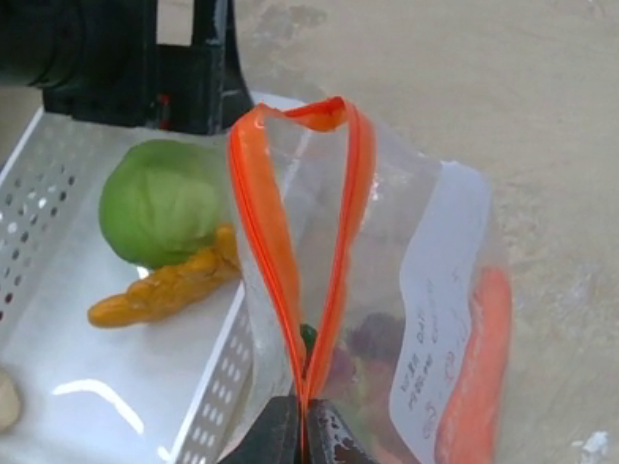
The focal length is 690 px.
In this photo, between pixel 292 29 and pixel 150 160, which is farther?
pixel 292 29

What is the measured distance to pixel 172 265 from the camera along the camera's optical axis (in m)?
0.456

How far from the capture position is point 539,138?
0.511 m

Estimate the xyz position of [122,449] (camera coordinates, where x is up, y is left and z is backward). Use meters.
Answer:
(-0.149, 0.129, -0.469)

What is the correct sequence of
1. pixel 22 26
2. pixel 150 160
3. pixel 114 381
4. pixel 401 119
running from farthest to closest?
1. pixel 401 119
2. pixel 114 381
3. pixel 150 160
4. pixel 22 26

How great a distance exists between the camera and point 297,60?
0.588 meters

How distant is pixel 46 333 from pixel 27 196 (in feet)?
0.345

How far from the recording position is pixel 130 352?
499 millimetres

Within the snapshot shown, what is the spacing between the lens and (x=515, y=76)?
53.9 cm

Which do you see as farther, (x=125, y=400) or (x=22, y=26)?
(x=125, y=400)

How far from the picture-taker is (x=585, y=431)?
41.7 centimetres

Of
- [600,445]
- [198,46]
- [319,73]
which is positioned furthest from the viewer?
[319,73]

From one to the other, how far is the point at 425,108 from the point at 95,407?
335 millimetres

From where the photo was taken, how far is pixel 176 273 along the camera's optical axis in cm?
44.8

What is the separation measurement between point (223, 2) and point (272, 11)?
0.247 m

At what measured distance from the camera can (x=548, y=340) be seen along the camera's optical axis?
44.6 cm

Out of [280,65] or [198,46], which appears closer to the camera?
[198,46]

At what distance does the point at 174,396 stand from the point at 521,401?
0.234 metres

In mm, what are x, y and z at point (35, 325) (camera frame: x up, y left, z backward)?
(-72, 210, -524)

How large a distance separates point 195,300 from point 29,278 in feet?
0.499

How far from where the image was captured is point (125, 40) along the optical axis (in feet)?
1.234

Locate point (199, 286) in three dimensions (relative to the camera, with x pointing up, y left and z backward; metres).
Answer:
(-0.036, 0.073, -0.456)

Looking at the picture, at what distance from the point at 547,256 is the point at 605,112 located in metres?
0.126
